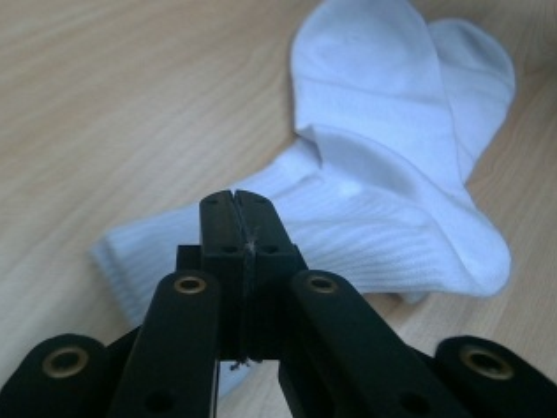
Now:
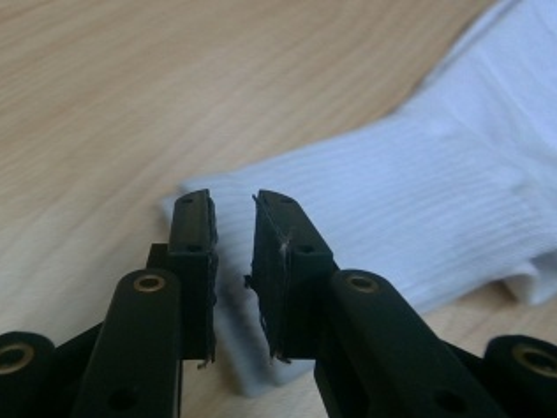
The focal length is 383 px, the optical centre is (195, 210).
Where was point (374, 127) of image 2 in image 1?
[279, 162]
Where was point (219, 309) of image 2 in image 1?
hidden
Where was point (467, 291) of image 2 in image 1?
hidden
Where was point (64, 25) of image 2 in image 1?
out of view
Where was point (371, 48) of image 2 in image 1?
[276, 90]
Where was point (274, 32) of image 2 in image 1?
[190, 79]
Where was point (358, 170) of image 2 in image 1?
hidden
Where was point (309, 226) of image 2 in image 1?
on the gripper
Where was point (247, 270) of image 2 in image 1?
hidden
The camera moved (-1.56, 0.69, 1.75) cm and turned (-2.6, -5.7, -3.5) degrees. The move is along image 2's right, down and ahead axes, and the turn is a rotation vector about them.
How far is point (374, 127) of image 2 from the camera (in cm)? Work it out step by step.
Match in image 1: (279, 162)
Lens distortion: small
With the camera's turn undone = (279, 162) rotated by (2.6, 5.7, 3.5) degrees = (324, 149)
Shift in x = 324 - 374 = -50 px
Pixels from centre = 324 - 195 = 129 px
Depth = (focal length * move right - pixels from centre * move ahead) / shift = (383 * (-1.56) - 129 * 1.75) / (-50) = (-597.48 - 225.75) / (-50) = -823.23 / (-50) = 16.5 cm
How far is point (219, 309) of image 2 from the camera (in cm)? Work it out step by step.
Match in image 1: hidden, so can't triangulate
Depth by eye ≈ 11.0 cm
